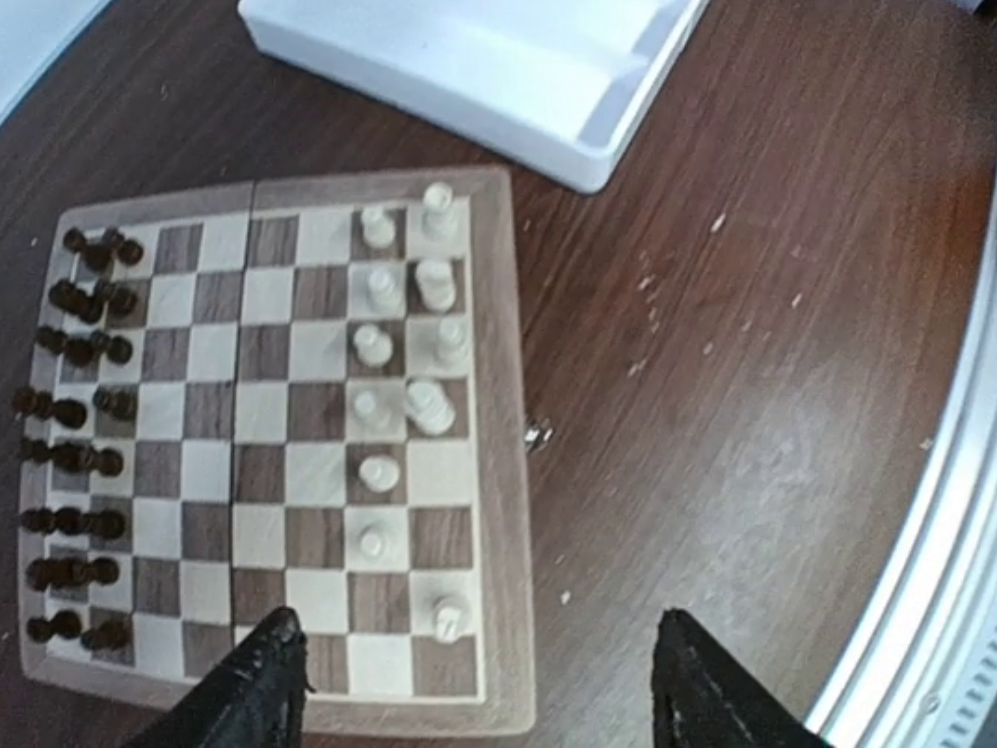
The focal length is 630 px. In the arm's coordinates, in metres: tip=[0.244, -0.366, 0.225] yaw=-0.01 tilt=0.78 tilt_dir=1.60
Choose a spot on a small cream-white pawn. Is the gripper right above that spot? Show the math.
Small cream-white pawn: pixel (426, 404)
Spot straight below the gripper: (497, 579)
Offset right in the picture ≈ -0.032 m
Offset up in the picture ≈ 0.080 m
Picture right, in the arm's axes = (cos(yaw), sin(yaw)) = (cos(-0.01), sin(-0.01)) = (1.000, -0.010)
Picture up, in the arm's axes = (-sin(yaw), cos(yaw)) = (0.010, 1.000)
Move = offset right * picture right + offset up * picture up = -0.032 * (1.000, -0.010) + 0.080 * (0.010, 1.000) = (-0.031, 0.080) m
Goal = tip + move = (0.244, -0.366) + (-0.031, 0.080) = (0.213, -0.286) m
Length of the move = sqrt((-0.031)^2 + 0.080^2) = 0.086 m
Lined up (within 0.02 m)? 0.086 >= 0.02, so no
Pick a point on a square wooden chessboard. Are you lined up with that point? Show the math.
Square wooden chessboard: pixel (240, 495)
Spot straight below the gripper: (497, 579)
Offset right in the picture ≈ -0.125 m
Offset up in the picture ≈ 0.035 m
Picture right, in the arm's axes = (cos(yaw), sin(yaw)) = (cos(-0.01), sin(-0.01)) = (1.000, -0.010)
Picture up, in the arm's axes = (-sin(yaw), cos(yaw)) = (0.010, 1.000)
Move = offset right * picture right + offset up * picture up = -0.125 * (1.000, -0.010) + 0.035 * (0.010, 1.000) = (-0.125, 0.036) m
Goal = tip + move = (0.244, -0.366) + (-0.125, 0.036) = (0.119, -0.330) m
Length of the move = sqrt((-0.125)^2 + 0.036^2) = 0.130 m
Lined up (within 0.02 m)? 0.130 >= 0.02, so no
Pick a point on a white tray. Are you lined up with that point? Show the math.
White tray: pixel (518, 2)
Spot straight below the gripper: (497, 579)
Offset right in the picture ≈ 0.017 m
Offset up in the picture ≈ 0.361 m
Picture right, in the arm's axes = (cos(yaw), sin(yaw)) = (cos(-0.01), sin(-0.01)) = (1.000, -0.010)
Picture up, in the arm's axes = (-sin(yaw), cos(yaw)) = (0.010, 1.000)
Move = offset right * picture right + offset up * picture up = 0.017 * (1.000, -0.010) + 0.361 * (0.010, 1.000) = (0.021, 0.361) m
Goal = tip + move = (0.244, -0.366) + (0.021, 0.361) = (0.265, -0.005) m
Length of the move = sqrt(0.021^2 + 0.361^2) = 0.362 m
Lined up (within 0.02 m)? 0.362 >= 0.02, so no
